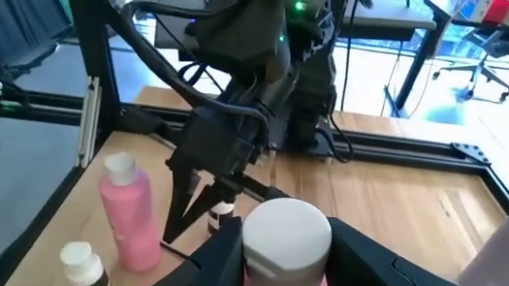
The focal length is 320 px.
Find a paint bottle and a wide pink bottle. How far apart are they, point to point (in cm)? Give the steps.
Paint bottle: pixel (85, 271), depth ~ 30.3 cm
Wide pink bottle: pixel (124, 183), depth ~ 30.8 cm
Difference in the image plane ~ 9.3 cm
Depth difference = 30.8 - 30.3 = 0.5 cm
Distance = sqrt(difference in the image plane**2 + depth difference**2) = sqrt(9.3**2 + 0.5**2) = 9.3 cm
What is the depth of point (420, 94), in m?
2.87
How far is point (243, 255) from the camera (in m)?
0.09
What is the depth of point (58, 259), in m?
0.39
